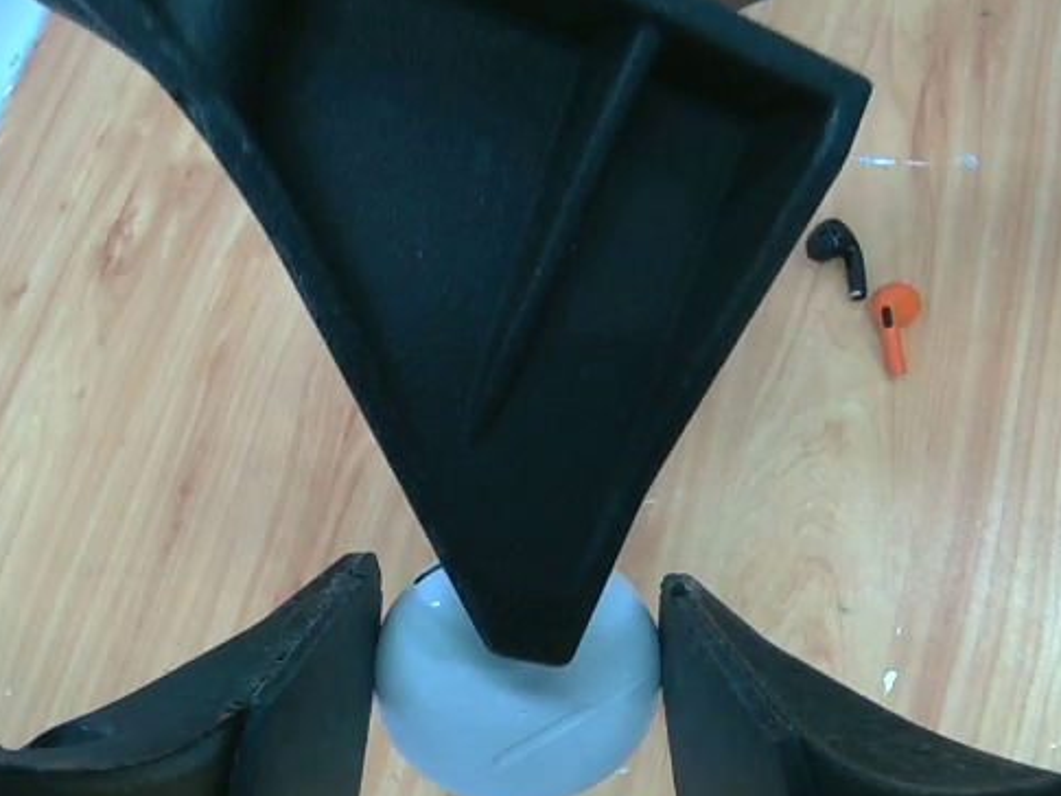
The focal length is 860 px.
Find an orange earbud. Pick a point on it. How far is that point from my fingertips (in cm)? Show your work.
Where the fingertips would meet: pixel (518, 582), depth: about 14.9 cm
Orange earbud: pixel (895, 302), depth: about 29.2 cm
Forward = object depth - fingertip depth = 29.2 - 14.9 = 14.3 cm
Right of the fingertips: about 12.9 cm
Down from the fingertips: about -7.8 cm
Straight-line distance = sqrt(forward^2 + right^2 + down^2) = sqrt(14.3^2 + 12.9^2 + (-7.8)^2) = 20.8 cm
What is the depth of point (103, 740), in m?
0.072
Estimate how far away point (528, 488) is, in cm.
10.5
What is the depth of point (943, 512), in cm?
27.6
